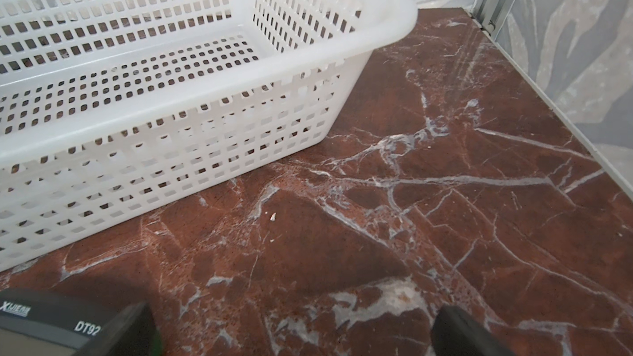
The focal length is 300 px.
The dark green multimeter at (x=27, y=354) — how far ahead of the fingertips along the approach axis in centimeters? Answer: ~1.5 cm
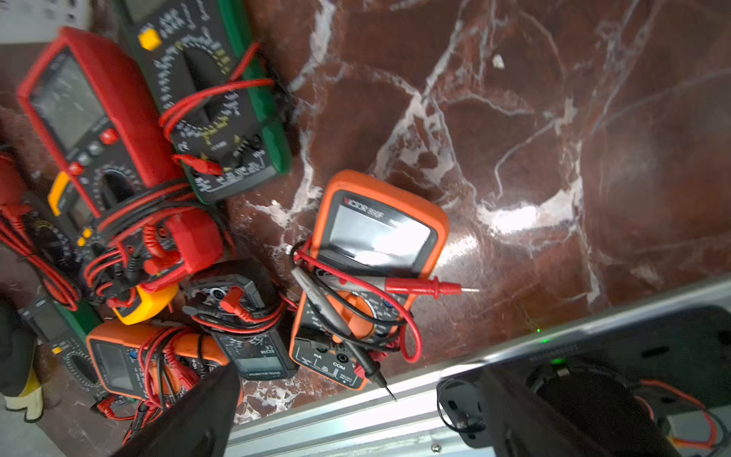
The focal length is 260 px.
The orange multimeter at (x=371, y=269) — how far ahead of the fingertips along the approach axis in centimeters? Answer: ~8.2 cm
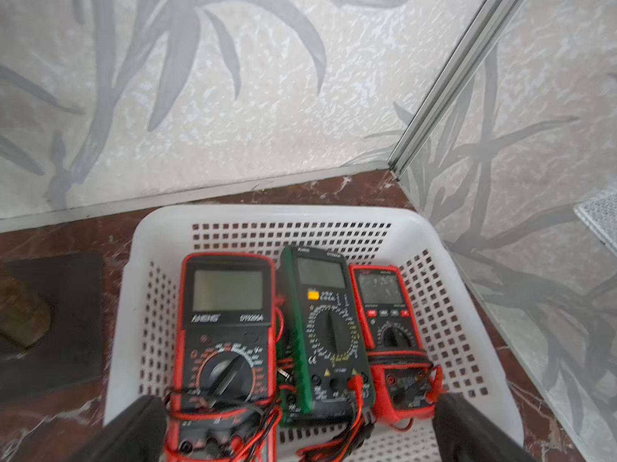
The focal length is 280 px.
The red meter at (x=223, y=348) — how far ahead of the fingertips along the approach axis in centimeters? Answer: ~12.0 cm
